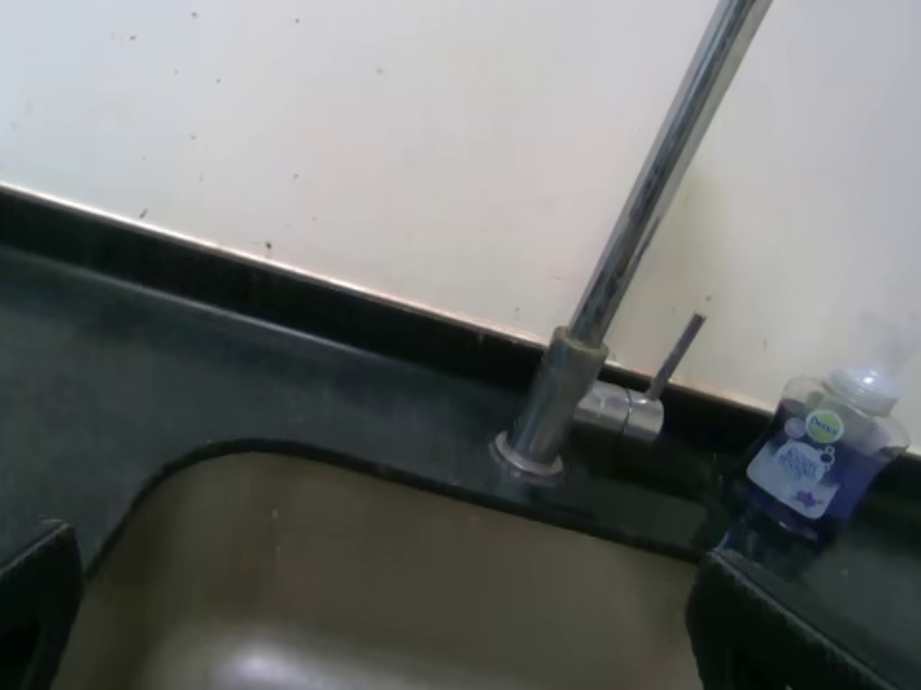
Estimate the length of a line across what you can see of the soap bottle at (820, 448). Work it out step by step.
Actual size ~ 15.8 cm
Endpoints: (767, 514), (904, 344)
Size in pixels = sqrt((904 - 767)**2 + (514 - 344)**2) = 218 px
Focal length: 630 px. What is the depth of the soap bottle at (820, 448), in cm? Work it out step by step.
Distance from the camera = focal length * actual size / size in pixels = 630 * 15.8 / 218 = 45.7 cm
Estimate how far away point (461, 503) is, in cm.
40.8
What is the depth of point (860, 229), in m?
0.491
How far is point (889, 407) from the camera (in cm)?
45.7
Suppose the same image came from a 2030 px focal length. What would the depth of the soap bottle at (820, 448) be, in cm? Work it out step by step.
Distance from the camera = focal length * actual size / size in pixels = 2030 * 15.8 / 218 = 147.1 cm
